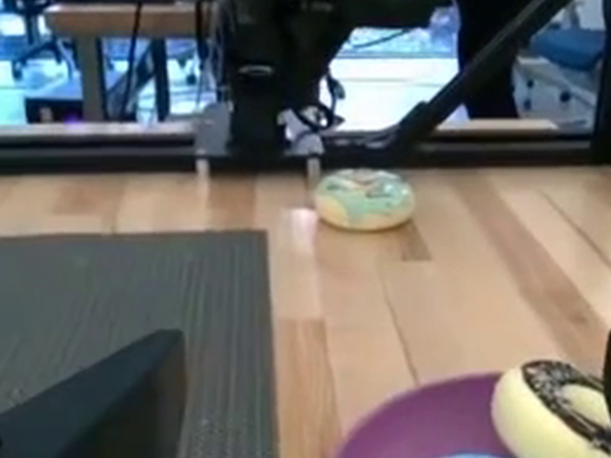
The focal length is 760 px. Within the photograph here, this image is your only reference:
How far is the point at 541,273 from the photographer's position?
536mm

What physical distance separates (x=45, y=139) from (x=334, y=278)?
0.40 meters

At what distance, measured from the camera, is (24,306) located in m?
0.49

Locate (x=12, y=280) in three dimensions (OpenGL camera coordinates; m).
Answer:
(-0.200, -0.036, -0.528)

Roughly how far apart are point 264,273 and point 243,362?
0.11 metres

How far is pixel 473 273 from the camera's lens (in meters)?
0.54

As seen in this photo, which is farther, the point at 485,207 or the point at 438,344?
the point at 485,207

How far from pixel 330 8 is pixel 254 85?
0.19 metres

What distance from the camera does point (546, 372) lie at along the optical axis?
33.3 cm

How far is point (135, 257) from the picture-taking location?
561 millimetres

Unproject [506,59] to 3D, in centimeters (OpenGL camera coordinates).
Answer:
(19.4, 16.3, -72.8)

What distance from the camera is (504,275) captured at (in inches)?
20.95

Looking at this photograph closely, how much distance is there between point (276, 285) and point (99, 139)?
353 millimetres

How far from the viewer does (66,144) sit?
779 millimetres

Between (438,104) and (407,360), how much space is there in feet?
1.26

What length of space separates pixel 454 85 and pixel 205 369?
439 millimetres

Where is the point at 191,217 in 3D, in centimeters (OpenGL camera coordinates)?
(-9.4, 1.0, -63.6)

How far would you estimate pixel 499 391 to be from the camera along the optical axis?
0.33m

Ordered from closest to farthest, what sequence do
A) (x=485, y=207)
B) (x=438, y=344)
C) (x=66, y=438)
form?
(x=66, y=438)
(x=438, y=344)
(x=485, y=207)

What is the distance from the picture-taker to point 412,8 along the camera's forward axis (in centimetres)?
50.9

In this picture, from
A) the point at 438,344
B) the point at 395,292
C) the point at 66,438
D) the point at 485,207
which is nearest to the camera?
the point at 66,438

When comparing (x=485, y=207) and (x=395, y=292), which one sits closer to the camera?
(x=395, y=292)
